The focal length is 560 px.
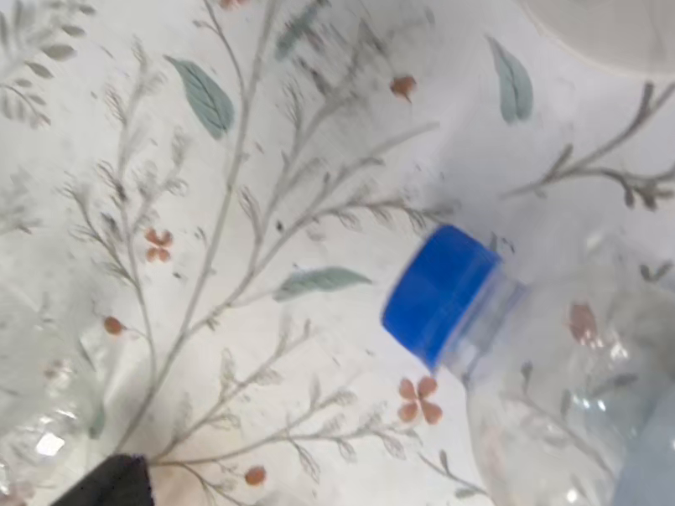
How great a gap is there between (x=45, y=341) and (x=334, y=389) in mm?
115

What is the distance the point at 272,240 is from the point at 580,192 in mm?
99

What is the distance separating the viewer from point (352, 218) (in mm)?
181

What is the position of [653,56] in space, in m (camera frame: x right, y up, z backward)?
(0.080, 0.046, -0.128)

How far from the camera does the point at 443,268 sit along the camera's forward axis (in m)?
0.129

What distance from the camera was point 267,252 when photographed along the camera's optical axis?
0.194 meters

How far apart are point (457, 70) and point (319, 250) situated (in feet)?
0.227

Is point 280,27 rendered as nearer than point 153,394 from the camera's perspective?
Yes

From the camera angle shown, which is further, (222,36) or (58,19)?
(58,19)

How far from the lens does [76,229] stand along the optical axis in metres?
0.224

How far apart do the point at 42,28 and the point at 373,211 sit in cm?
14.5

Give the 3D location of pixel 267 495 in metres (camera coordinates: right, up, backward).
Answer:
(-0.020, -0.072, -0.203)

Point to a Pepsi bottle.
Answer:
(606,423)

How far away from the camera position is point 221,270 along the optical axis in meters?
0.202

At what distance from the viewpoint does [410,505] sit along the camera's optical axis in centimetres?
18.4

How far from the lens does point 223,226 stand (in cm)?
20.0

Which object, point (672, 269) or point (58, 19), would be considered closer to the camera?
point (672, 269)

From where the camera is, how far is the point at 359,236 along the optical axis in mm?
181
